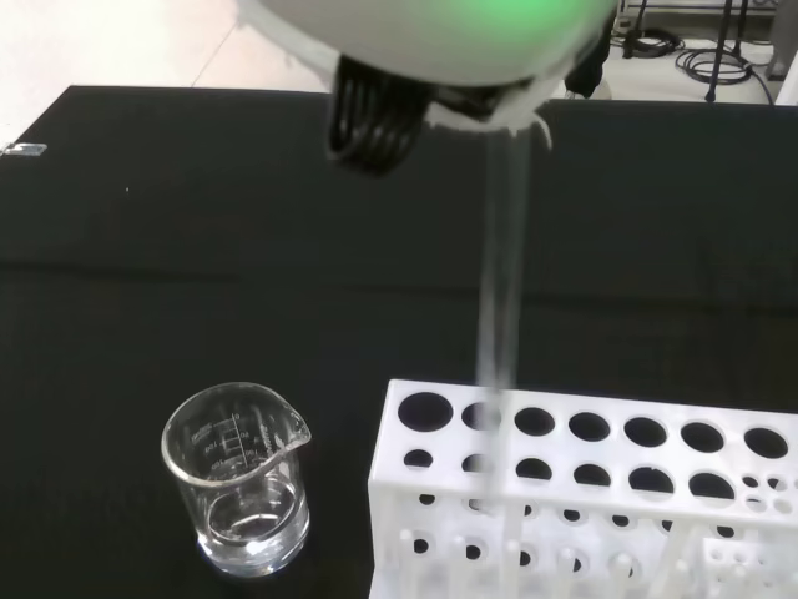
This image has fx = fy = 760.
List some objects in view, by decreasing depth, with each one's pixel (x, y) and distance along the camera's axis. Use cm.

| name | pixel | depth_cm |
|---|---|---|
| black cable | [697, 65] | 248.0 |
| clear glass beaker | [230, 448] | 45.1 |
| white test tube rack | [595, 497] | 37.3 |

